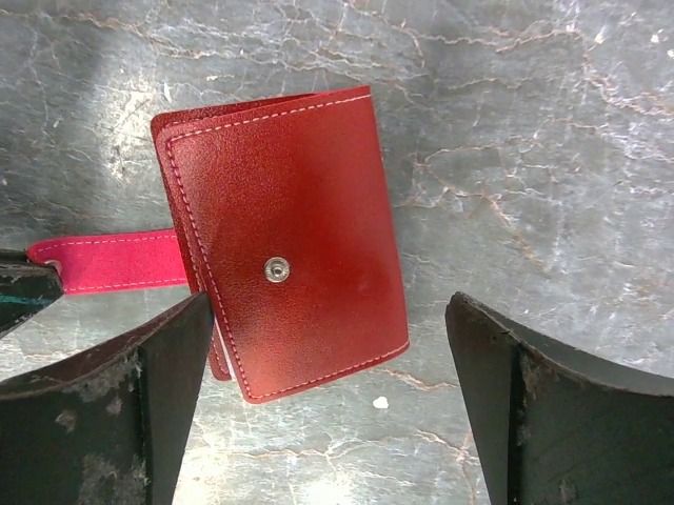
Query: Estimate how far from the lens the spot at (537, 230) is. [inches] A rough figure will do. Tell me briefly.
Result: Measured from the camera, the spot at (537, 230) is 7 in away.
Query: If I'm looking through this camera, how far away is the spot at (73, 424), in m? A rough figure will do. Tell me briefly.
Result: Along the camera's viewing axis, the spot at (73, 424) is 0.07 m out.
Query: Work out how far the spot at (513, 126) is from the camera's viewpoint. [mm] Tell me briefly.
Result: From where the picture was taken, the spot at (513, 126) is about 167 mm away.
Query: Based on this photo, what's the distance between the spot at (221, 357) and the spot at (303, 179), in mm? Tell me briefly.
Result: As the crow flies, the spot at (221, 357) to the spot at (303, 179) is 75 mm.
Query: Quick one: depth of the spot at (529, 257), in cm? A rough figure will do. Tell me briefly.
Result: From the lens, the spot at (529, 257) is about 18 cm away.
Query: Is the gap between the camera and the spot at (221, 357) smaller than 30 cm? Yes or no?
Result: yes
